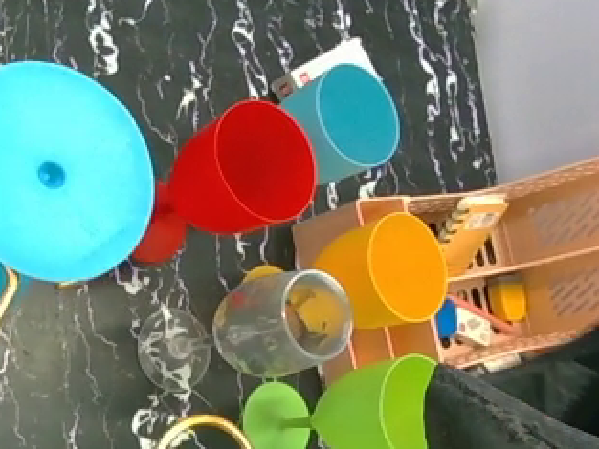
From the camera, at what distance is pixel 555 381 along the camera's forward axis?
36.7 centimetres

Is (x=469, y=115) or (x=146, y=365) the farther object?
(x=469, y=115)

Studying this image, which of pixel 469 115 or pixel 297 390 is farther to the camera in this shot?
pixel 469 115

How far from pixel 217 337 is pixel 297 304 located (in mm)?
60

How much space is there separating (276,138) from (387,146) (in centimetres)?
10.0

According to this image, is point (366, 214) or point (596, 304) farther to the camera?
point (596, 304)

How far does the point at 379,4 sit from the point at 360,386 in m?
0.525

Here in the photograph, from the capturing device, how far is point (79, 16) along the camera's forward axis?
62.7 centimetres

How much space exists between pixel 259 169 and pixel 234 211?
69 millimetres

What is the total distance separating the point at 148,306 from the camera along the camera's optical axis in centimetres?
59.8

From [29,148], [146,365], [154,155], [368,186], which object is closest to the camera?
[29,148]

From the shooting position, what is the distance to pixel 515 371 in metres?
0.370

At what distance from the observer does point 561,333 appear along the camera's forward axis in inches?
33.54

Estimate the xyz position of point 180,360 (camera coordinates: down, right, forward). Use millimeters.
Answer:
(112, -97, 605)

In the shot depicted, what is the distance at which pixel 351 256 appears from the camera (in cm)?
55.7

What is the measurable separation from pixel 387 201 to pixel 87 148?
18.26 inches

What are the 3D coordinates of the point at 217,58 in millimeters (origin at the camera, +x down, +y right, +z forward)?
(-156, -79, 717)

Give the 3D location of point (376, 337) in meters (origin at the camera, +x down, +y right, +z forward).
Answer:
(0.104, 0.069, 0.692)

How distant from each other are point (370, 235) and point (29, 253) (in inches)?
13.57

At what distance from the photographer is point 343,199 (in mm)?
779

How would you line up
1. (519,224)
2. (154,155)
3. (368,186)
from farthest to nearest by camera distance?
(519,224)
(368,186)
(154,155)

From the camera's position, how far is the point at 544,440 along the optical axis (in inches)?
4.02

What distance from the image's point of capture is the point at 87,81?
0.258m
